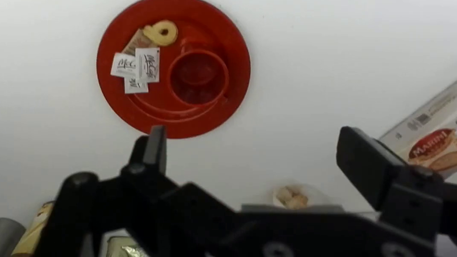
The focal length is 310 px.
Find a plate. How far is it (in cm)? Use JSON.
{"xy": [231, 112], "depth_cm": 54.2}
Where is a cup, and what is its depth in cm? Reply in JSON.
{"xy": [199, 77], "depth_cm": 52.9}
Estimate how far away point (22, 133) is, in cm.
61.8
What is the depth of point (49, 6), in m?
0.510
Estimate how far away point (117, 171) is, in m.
0.642
